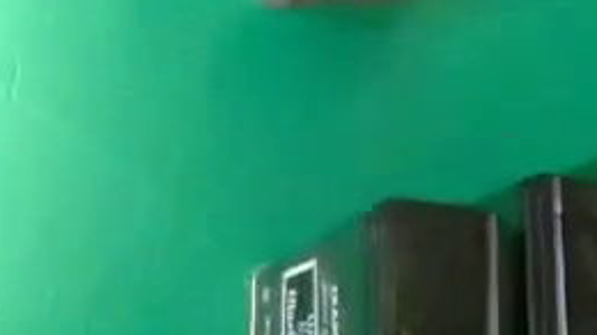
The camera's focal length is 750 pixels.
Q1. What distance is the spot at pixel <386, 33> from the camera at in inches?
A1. Estimated at 10.2 inches.

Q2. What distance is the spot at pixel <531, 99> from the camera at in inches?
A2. Estimated at 10.8 inches.

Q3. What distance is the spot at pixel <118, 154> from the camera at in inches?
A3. Estimated at 8.4 inches.

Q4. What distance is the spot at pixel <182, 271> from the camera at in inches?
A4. Estimated at 8.3 inches.

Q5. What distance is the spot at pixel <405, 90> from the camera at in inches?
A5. Estimated at 10.1 inches.

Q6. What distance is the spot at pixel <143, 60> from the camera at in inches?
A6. Estimated at 8.9 inches.

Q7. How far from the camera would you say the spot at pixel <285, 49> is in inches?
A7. About 9.6 inches from the camera.

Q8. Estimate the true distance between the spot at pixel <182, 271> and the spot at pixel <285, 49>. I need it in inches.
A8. Roughly 3.2 inches in a straight line.

